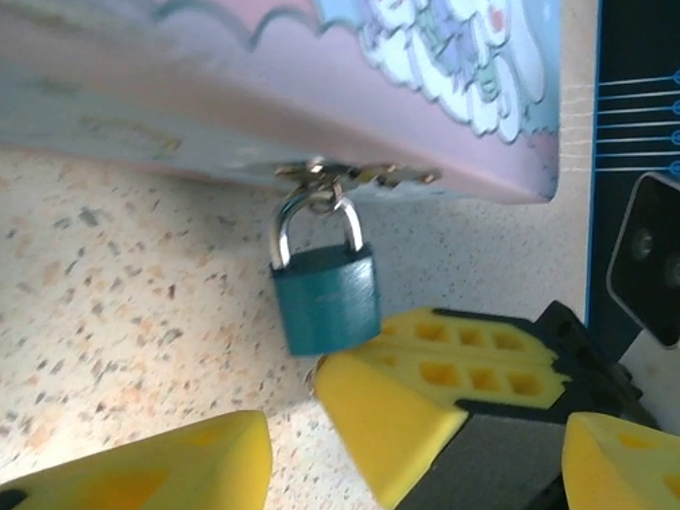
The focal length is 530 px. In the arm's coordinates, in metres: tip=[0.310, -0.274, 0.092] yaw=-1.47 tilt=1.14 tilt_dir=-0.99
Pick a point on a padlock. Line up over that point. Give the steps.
Padlock: pixel (325, 301)
Where the gripper would land: (130, 375)
Offset right in the picture ≈ 0.018 m
Offset up in the picture ≈ 0.020 m
Picture right, in the arm's axes = (cos(yaw), sin(yaw)) = (cos(-1.47), sin(-1.47)) = (0.101, -0.995)
Picture up, in the arm's axes = (-sin(yaw), cos(yaw)) = (0.995, 0.101)
Move = offset right * picture right + offset up * picture up = 0.018 * (0.101, -0.995) + 0.020 * (0.995, 0.101) = (0.022, -0.016) m
New position = tip + move = (0.310, -0.274) + (0.022, -0.016) = (0.332, -0.290) m
Distance to move = sqrt(0.022^2 + (-0.016)^2) = 0.027 m
Lined up to begin with (within 0.02 m)? 0.027 >= 0.02, so no
